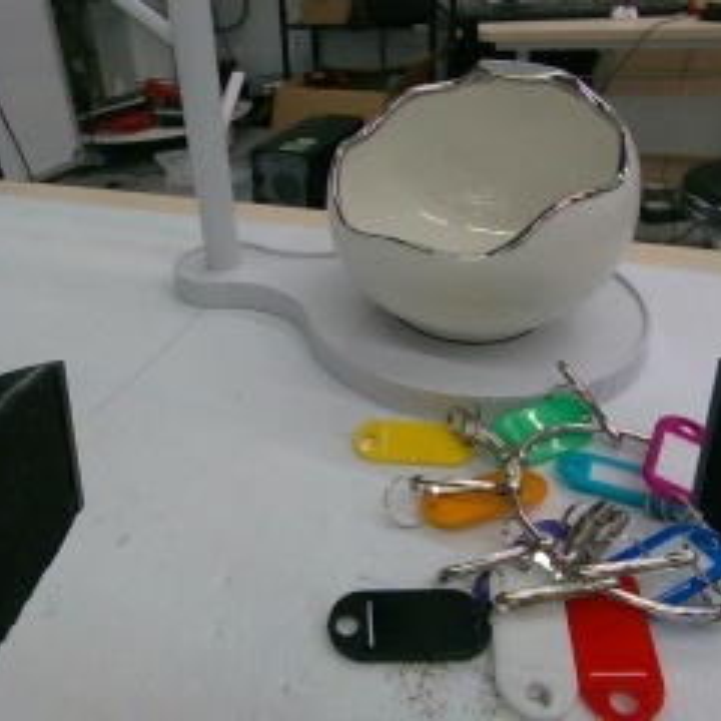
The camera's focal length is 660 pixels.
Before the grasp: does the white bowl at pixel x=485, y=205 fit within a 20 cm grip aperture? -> Yep
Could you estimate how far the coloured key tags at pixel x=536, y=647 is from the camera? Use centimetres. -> 18.2 cm
